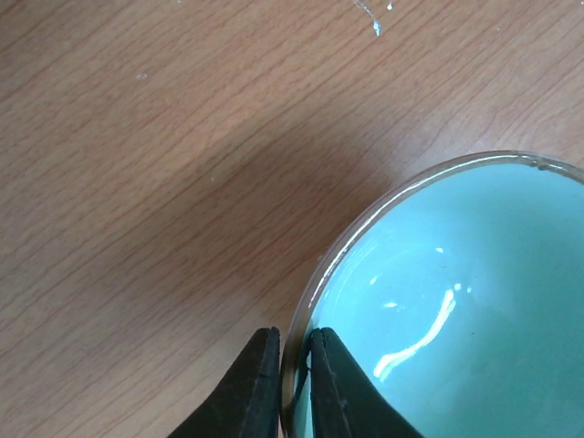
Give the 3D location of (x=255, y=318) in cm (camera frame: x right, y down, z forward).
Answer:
(-1.4, 4.1, 14.7)

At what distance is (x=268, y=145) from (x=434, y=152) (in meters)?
0.073

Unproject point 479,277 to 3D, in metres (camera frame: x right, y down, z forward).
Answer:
(0.074, 0.023, 0.138)

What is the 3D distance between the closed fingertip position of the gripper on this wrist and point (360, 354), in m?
0.054

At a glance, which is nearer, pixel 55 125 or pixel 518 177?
pixel 518 177

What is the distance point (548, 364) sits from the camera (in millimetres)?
130

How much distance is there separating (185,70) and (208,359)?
113mm

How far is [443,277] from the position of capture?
0.460ft

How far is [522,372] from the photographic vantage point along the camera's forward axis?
134 mm

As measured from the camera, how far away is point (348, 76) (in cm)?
14.2

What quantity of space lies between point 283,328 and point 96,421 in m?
0.081

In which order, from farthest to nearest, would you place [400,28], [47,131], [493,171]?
[400,28]
[47,131]
[493,171]

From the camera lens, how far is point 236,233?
0.462ft

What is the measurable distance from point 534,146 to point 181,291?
170mm

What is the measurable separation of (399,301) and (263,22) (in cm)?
11.9

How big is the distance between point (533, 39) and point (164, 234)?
179 millimetres

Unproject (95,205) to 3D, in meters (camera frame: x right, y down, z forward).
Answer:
(-0.070, -0.005, 0.129)

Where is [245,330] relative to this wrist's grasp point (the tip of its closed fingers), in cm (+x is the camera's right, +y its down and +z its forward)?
(-1.9, 1.1, 5.2)

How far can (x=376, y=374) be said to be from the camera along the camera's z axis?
0.141 meters

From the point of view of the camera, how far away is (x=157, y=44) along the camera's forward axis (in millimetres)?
126

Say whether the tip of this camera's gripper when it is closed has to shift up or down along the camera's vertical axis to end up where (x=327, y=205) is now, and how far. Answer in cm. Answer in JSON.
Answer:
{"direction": "up", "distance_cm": 4.1}

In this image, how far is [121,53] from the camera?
0.124m

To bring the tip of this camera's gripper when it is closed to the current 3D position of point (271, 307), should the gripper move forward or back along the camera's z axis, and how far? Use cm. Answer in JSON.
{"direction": "forward", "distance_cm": 5.3}

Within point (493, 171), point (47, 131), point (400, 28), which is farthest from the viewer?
point (400, 28)

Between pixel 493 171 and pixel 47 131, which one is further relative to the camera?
pixel 47 131

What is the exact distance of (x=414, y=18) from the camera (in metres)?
0.145
